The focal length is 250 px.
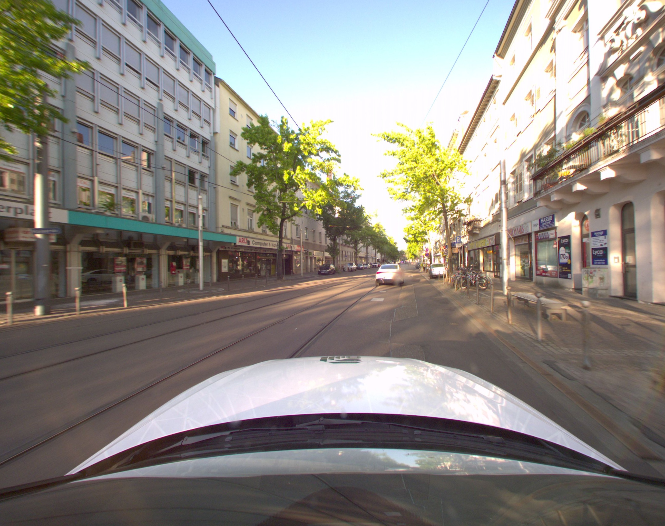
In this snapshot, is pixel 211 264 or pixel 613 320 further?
pixel 211 264

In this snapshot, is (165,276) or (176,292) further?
(165,276)

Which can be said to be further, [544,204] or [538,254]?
[538,254]

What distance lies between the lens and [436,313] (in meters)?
7.76

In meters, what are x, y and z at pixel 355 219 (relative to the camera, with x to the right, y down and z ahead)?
(2.72, -6.20, 37.71)

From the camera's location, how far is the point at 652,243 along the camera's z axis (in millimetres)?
7560

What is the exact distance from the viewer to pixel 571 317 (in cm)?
637

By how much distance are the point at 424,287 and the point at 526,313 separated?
29.0 ft

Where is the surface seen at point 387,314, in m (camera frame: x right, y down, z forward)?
(1.53, 1.58, 7.55)

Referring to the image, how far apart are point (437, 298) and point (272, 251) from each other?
23.0 metres

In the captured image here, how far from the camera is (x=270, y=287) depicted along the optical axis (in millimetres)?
17915

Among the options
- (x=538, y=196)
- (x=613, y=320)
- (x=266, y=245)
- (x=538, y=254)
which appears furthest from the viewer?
(x=266, y=245)

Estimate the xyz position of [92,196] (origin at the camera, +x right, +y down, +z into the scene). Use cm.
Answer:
(-1336, -351, 1358)

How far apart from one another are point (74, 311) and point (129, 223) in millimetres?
5353

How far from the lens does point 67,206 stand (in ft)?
40.7

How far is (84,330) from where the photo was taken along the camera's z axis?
20.3ft

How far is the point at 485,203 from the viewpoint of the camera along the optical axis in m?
23.6

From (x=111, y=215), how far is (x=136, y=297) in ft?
13.2

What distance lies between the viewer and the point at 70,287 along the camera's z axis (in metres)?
12.3

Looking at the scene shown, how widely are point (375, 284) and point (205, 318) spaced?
36.9ft

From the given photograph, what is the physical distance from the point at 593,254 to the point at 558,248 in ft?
7.40

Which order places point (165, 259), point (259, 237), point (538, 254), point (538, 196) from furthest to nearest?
point (259, 237) → point (165, 259) → point (538, 254) → point (538, 196)

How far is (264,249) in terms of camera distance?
1126 inches
